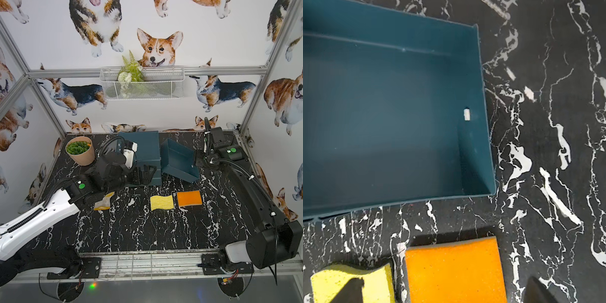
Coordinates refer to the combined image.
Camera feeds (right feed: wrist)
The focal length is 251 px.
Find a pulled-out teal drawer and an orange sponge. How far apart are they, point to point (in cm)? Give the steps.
Pulled-out teal drawer: pixel (379, 107), depth ≈ 28.2 cm
Orange sponge: pixel (454, 275), depth ≈ 29.7 cm
Offset in the image plane ≈ 20.2 cm
Depth offset = 29.7 - 28.2 = 1.5 cm
Distance = sqrt(offset in the image plane^2 + depth offset^2) = sqrt(20.2^2 + 1.5^2) = 20.3 cm
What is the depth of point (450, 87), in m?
0.330
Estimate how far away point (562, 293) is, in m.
0.291
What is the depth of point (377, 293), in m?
0.311
